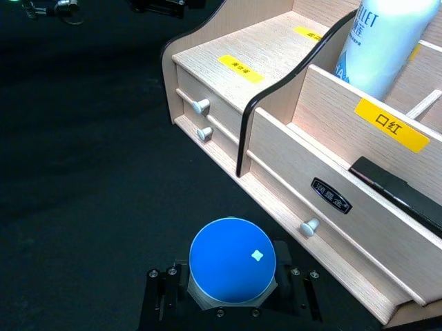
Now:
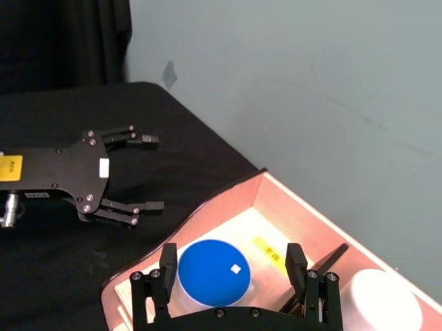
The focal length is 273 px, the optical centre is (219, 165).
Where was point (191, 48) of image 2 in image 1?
out of view
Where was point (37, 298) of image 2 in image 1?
[107, 106]
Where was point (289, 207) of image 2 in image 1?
out of view
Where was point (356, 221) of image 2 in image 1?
hidden
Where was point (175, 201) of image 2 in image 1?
hidden
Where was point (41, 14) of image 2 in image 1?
out of view
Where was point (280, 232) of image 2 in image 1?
[321, 24]
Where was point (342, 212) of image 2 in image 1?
hidden
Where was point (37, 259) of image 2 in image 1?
[100, 85]
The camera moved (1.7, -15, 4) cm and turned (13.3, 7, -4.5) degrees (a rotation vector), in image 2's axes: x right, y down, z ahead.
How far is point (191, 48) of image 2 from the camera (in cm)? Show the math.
Same point in image 1: out of view, so can't triangulate
Estimated depth: about 60.0 cm
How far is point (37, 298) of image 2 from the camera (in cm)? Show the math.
Same point in image 1: (107, 106)
Lens distortion: small
Without the rotation = (107, 106) rotated by (-13.3, -7, 4.5) degrees = (72, 159)
Shift in y = 159 - 298 = -139 px
Pixels from centre = 159 - 165 = -6 px
Depth = (focal length * move down - pixels from centre * move ahead) / shift = (273 * (-15) - (-6) * 4) / (-139) = (-4095 - (-24)) / (-139) = -4071 / (-139) = 29.3 cm
